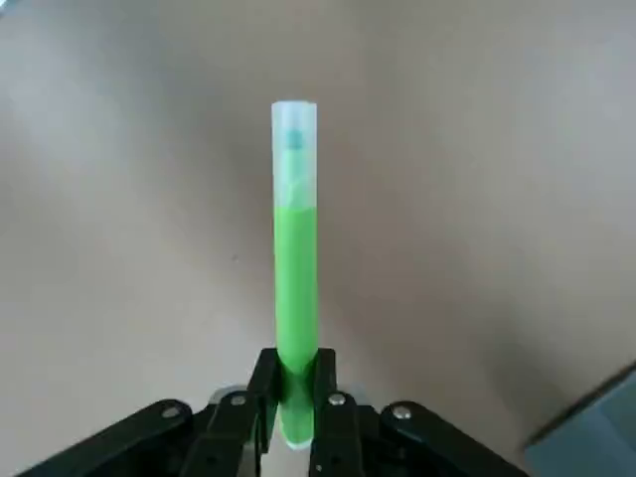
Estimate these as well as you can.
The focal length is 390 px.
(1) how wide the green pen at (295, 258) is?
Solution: 1.5cm
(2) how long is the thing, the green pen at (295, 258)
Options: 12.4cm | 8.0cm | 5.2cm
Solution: 12.4cm
